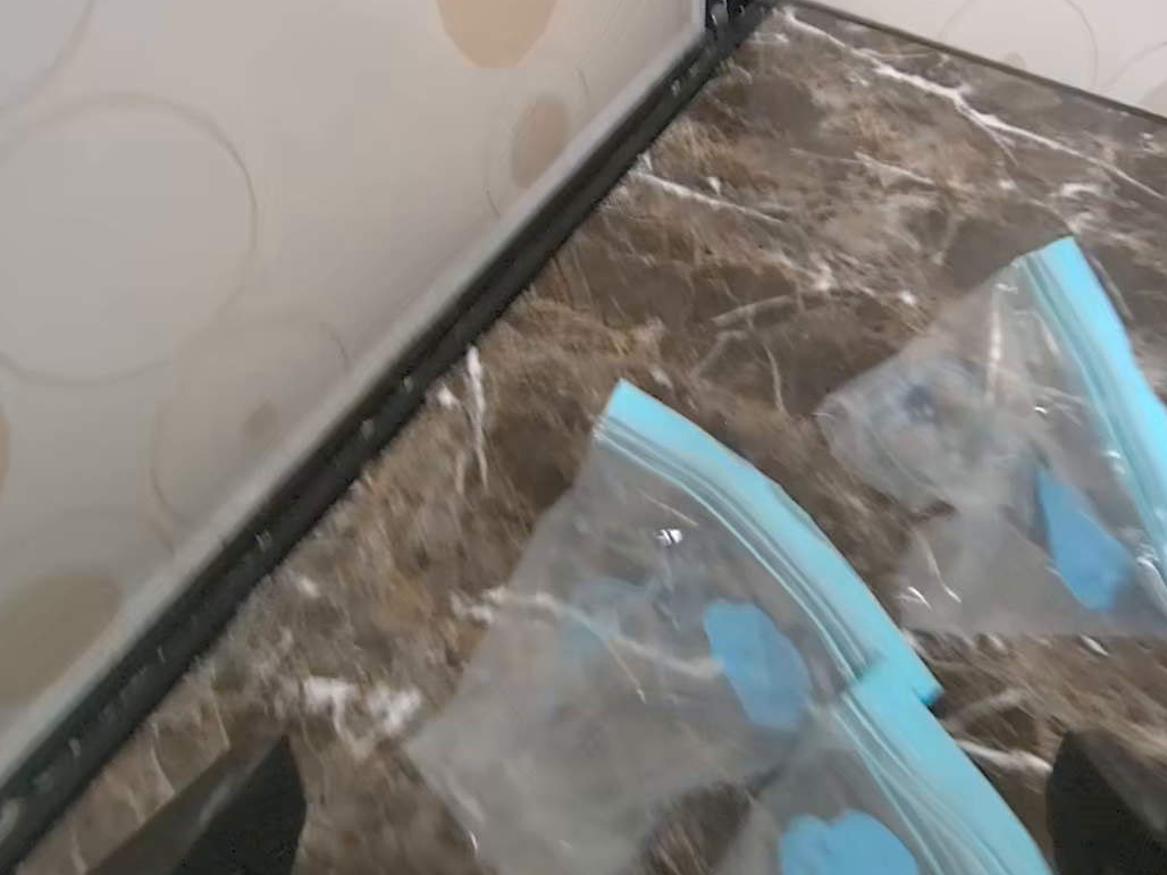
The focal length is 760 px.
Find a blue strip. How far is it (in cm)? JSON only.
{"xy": [745, 494], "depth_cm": 26.3}
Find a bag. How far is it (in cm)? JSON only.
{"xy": [1010, 422], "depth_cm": 31.9}
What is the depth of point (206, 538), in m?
0.35
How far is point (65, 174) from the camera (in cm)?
24.7
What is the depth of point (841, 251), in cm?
40.2
